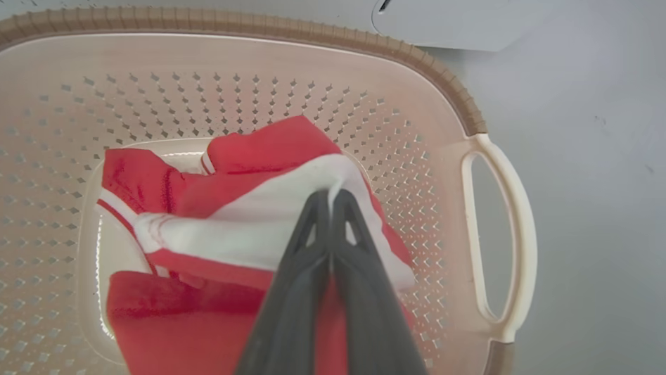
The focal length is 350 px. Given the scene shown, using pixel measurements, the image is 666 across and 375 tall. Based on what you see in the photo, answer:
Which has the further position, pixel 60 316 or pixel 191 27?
pixel 60 316

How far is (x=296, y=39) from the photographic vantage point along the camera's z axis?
7.98 inches

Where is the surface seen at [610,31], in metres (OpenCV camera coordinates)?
(0.385, -0.216, 0.455)

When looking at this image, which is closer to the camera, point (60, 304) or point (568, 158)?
point (60, 304)

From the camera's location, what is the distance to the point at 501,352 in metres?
0.187

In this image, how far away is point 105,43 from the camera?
0.191 metres

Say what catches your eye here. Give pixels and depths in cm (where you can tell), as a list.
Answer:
- clothes [285,218]
- basket [382,112]: 26.1 cm

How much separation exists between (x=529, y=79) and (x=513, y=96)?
36 millimetres

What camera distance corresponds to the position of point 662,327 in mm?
403

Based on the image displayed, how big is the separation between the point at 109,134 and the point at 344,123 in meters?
0.184

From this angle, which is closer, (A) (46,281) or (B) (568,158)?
(A) (46,281)

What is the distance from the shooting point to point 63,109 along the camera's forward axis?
0.715 feet

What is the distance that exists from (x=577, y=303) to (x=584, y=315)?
1.7 cm

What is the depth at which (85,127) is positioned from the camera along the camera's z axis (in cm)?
24.2

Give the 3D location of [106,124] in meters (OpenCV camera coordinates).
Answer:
(-0.168, -0.047, 0.253)

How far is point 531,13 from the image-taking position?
29.6cm

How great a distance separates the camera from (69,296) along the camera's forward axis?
256 mm

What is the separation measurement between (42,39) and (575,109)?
52.0 centimetres
